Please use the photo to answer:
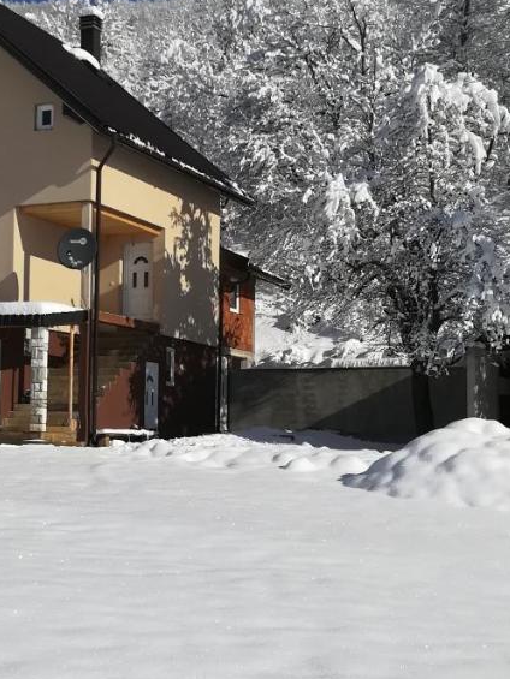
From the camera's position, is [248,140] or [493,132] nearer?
[493,132]

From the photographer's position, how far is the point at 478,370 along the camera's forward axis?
988 inches

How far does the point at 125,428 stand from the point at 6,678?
20899 millimetres

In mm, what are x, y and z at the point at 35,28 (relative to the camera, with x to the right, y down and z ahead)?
(-5585, -7929, 27948)

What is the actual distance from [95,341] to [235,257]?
347 inches

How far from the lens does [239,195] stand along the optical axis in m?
30.2

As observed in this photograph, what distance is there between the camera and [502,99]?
4311 centimetres

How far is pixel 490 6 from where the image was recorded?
43.3m

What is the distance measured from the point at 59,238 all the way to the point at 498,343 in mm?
10194

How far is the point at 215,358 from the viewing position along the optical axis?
2980cm

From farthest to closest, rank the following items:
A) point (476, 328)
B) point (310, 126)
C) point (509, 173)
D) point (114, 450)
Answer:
point (310, 126)
point (509, 173)
point (476, 328)
point (114, 450)

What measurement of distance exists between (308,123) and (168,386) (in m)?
15.7

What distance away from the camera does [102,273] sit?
2825cm

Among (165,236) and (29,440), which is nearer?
(29,440)

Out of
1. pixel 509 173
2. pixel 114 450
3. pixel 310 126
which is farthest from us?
pixel 310 126

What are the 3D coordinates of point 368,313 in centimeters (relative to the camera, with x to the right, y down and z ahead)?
(263, -61, 2615)

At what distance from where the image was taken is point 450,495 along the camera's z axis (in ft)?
43.5

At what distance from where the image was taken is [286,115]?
40243 mm

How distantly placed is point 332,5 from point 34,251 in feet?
71.8

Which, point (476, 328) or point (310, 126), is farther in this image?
point (310, 126)

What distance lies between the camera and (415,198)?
24.1 meters

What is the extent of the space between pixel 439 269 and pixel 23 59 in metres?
10.1

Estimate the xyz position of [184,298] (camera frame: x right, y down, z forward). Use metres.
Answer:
(-1.81, -1.04, 28.27)
